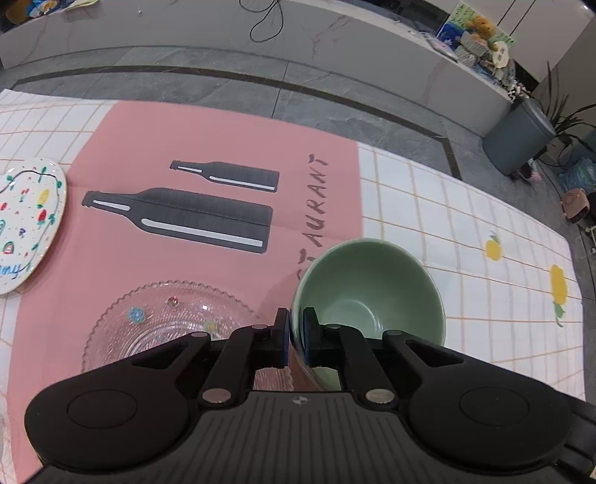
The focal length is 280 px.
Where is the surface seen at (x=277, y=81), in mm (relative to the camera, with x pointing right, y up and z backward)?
(-85, 664, -963)

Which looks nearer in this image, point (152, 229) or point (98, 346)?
point (98, 346)

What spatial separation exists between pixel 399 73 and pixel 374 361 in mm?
1338

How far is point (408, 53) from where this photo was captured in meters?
0.92

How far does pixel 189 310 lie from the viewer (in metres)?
0.19

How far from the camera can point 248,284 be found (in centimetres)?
21.0

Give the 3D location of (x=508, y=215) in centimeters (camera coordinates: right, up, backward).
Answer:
(33.1, 5.3, -34.4)

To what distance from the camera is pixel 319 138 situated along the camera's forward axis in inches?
11.52

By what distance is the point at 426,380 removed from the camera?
0.06 meters

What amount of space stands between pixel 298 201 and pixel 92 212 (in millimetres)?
192

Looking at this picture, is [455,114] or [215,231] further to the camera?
[455,114]

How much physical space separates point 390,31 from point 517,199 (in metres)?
1.03

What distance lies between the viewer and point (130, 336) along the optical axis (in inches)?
6.72

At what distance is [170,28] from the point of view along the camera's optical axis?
855 mm

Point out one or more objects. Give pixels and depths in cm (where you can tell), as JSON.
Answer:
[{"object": "long low counter", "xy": [335, 33], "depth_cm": 90.0}, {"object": "clear scalloped glass plate", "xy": [163, 319]}, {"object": "checked tablecloth", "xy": [465, 242], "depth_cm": 28.8}, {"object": "grey bin", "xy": [517, 137], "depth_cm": 96.7}, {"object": "pink mat", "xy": [186, 148], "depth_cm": 24.5}, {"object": "pale green bowl", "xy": [372, 282], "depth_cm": 18.9}]

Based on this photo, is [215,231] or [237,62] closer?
[215,231]

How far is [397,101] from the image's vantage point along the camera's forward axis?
1.11 metres

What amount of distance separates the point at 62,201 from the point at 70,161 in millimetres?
61
